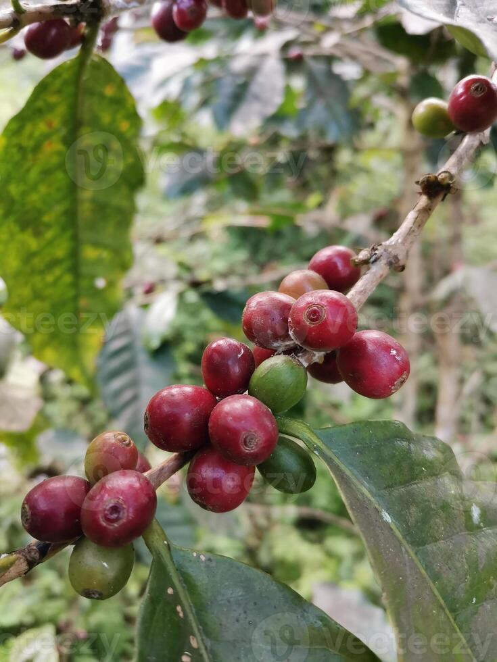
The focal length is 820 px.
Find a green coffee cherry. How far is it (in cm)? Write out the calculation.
Pixel: (99, 569)
Opposite edges: (69, 574), (134, 562)
Span in pixels = √((134 - 69)² + (574 - 562)²) = 66 px
Actual span ≈ 1.2 cm
Depth = focal length × actual span / span in pixels = 820 × 1.2 / 66 = 14.9 cm
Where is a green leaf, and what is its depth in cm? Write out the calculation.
Pixel: (130, 372)
Opposite edges: (130, 304), (136, 442)
Span in pixels = √((136 - 130)² + (442 - 304)²) = 138 px
Actual span ≈ 6.2 cm
Depth = focal length × actual span / span in pixels = 820 × 6.2 / 138 = 36.8 cm
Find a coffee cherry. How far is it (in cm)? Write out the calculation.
Pixel: (118, 508)
Opposite edges: (90, 539), (147, 478)
Span in pixels = √((147 - 90)² + (539 - 478)²) = 83 px
Actual span ≈ 1.5 cm
Depth = focal length × actual span / span in pixels = 820 × 1.5 / 83 = 14.8 cm
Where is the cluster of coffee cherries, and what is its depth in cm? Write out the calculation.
Pixel: (272, 384)
Opposite edges: (187, 487), (360, 270)
Span in pixels = √((360 - 187)² + (487 - 270)²) = 278 px
Actual span ≈ 5.4 cm
Depth = focal length × actual span / span in pixels = 820 × 5.4 / 278 = 15.9 cm
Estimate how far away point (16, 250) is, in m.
0.235
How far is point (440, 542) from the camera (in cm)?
15.5
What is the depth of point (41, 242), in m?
0.243
